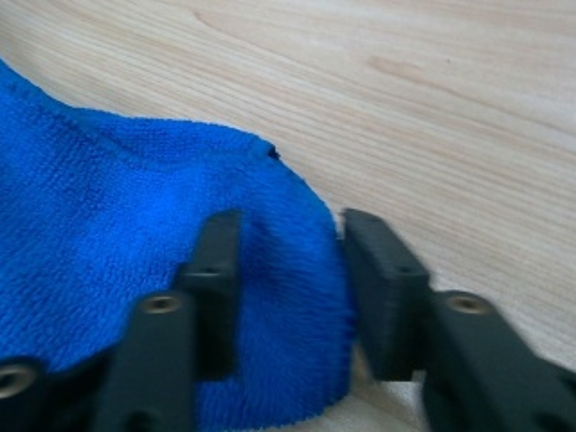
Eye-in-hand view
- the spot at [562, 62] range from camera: 6 in
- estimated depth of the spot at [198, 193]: 4 in
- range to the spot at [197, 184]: 4 in
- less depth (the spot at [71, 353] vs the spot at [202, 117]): The spot at [71, 353]
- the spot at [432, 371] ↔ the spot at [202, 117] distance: 5 in
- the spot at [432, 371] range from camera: 3 in
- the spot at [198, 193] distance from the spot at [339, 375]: 2 in
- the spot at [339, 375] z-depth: 3 in
